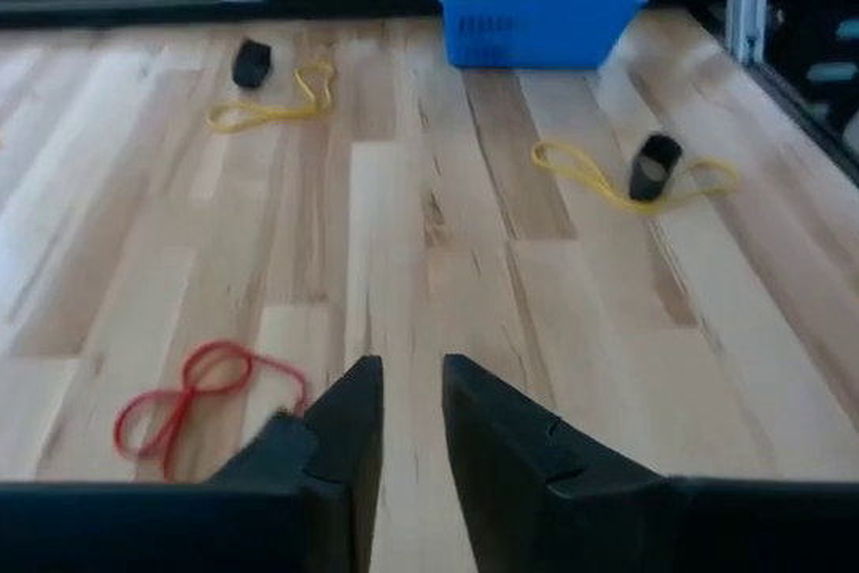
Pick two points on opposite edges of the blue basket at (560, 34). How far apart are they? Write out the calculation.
Real size ≈ 13.4 cm
Opposite edges: (444, 34), (621, 34)
Size in pixels = 621 − 444 = 177 px
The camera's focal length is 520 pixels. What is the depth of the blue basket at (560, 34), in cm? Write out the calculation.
Depth = focal length × real size ÷ size in pixels = 520 × 13.4 ÷ 177 = 39.4 cm
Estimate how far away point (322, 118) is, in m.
0.38
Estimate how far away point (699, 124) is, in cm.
36.4
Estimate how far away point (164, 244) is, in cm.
30.4
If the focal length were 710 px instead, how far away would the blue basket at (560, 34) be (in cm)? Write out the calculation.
Depth = focal length × real size ÷ size in pixels = 710 × 13.4 ÷ 177 = 53.8 cm
